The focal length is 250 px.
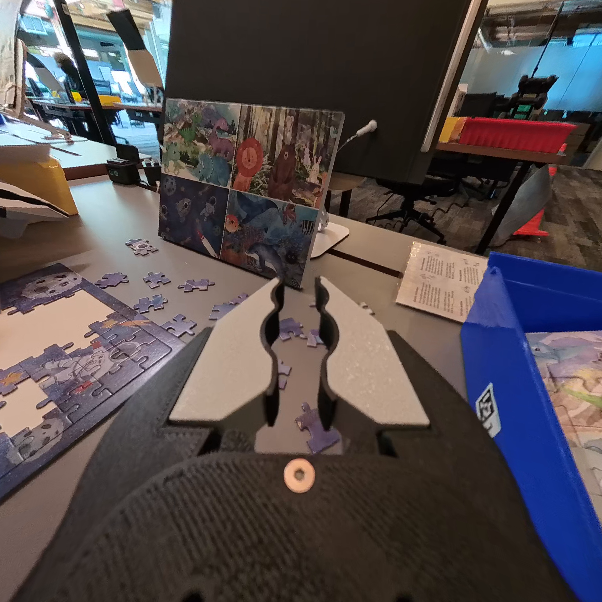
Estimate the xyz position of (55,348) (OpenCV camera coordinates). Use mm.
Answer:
(-256, 50, 264)

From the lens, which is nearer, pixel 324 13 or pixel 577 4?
pixel 324 13

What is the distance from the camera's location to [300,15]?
1.034ft

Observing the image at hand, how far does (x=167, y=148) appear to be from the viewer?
0.42 meters

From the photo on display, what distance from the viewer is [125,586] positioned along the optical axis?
0.04 metres

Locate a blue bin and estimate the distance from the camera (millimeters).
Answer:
[537,374], 141 millimeters

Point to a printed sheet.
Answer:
[440,280]

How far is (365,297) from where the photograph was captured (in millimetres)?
359

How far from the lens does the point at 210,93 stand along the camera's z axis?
39.3 cm

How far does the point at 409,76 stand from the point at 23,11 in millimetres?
1371

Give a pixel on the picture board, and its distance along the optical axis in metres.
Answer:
(241, 192), 0.374 metres

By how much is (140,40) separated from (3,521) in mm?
3166

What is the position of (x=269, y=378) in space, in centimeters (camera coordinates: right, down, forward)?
(-0.9, 2.3, 7.5)

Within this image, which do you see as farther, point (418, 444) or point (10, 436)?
point (10, 436)

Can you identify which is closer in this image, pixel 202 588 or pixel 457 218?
pixel 202 588

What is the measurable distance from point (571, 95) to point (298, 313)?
7.21 metres

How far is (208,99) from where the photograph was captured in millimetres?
396

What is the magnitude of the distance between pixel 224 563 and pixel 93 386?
26.6 cm

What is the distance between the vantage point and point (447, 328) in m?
0.32

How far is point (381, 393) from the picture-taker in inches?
2.78
